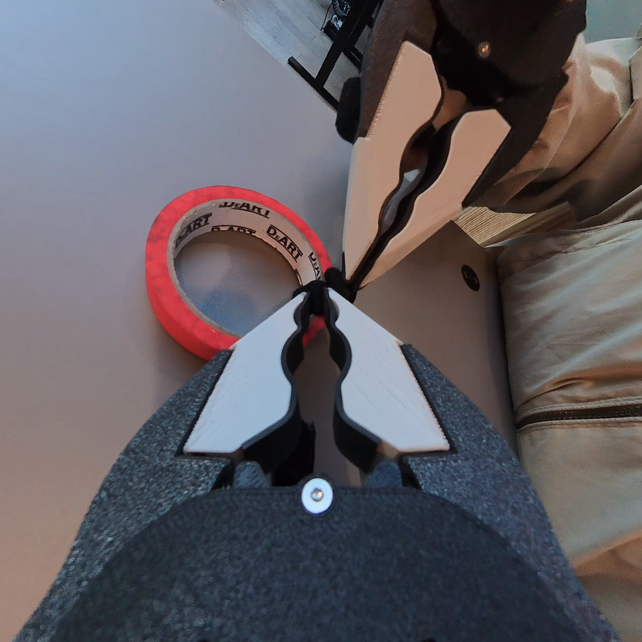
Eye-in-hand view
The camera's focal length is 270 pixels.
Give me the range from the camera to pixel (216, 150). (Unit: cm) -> Looks like 18.5 centimetres.
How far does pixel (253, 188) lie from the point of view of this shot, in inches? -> It's about 7.5 inches away.
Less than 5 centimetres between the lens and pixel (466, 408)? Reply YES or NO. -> NO
